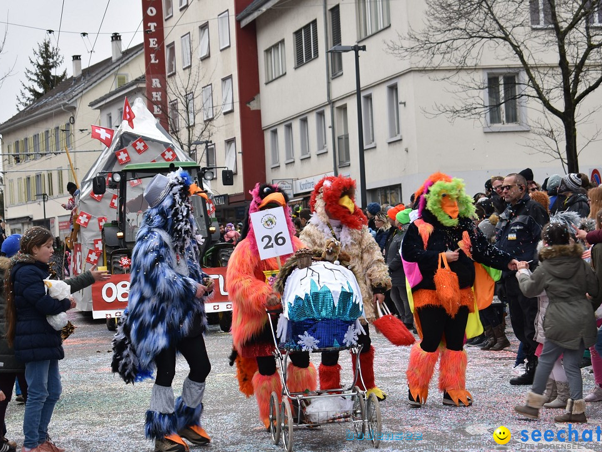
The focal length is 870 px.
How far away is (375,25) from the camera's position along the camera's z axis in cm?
2647

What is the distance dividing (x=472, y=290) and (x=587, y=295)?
114 centimetres

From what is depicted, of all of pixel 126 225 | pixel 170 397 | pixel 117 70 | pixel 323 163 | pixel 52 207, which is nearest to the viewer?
pixel 170 397

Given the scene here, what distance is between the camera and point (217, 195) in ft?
127

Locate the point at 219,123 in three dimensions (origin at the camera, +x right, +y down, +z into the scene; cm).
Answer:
(-363, -452, 3856)

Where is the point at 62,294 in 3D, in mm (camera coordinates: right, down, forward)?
(-1774, 508, 6468)

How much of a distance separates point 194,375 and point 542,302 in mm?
3290

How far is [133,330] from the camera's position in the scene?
6.43 meters

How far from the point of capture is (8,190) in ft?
242

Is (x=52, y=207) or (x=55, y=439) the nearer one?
(x=55, y=439)

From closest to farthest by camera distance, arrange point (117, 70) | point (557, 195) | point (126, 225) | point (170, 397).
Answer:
point (170, 397) → point (557, 195) → point (126, 225) → point (117, 70)

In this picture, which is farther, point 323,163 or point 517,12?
point 323,163

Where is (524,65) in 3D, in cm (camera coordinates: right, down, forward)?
(472, -339, 1842)

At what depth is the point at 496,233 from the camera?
1206 centimetres

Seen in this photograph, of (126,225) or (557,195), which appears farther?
(126,225)

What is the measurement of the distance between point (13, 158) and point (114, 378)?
63.5m

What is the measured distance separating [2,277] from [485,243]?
4.19 meters

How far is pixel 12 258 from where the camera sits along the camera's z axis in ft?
22.0

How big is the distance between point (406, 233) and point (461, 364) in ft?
4.15

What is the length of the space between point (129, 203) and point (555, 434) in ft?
37.7

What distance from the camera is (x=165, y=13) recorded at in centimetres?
4381

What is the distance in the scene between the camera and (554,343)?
690cm

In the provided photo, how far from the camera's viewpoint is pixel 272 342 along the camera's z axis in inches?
270
